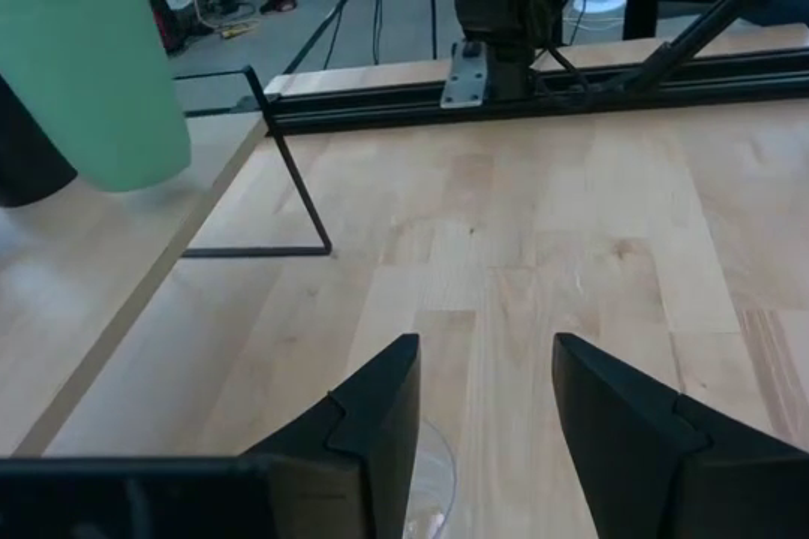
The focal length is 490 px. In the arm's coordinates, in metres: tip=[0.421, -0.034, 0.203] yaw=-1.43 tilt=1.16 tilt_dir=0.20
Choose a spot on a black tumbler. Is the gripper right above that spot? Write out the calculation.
Black tumbler: pixel (5, 142)
Going straight down, the gripper lands: below the image
Gap right in the image: about -0.288 m
Gap up in the image: about 0.204 m
Image right, in the arm's axes = (cos(yaw), sin(yaw)) = (cos(-1.43), sin(-1.43)) = (0.140, -0.990)
Image up, in the arm's axes = (-sin(yaw), cos(yaw)) = (0.990, 0.140)
Move = gap right * image right + gap up * image up = -0.288 * (0.140, -0.990) + 0.204 * (0.990, 0.140) = (0.162, 0.314) m
Goal = tip + move = (0.421, -0.034) + (0.162, 0.314) = (0.583, 0.280) m
Length of the move = sqrt(0.162^2 + 0.314^2) = 0.353 m
Lined up (within 0.02 m)? 0.353 >= 0.02, so no
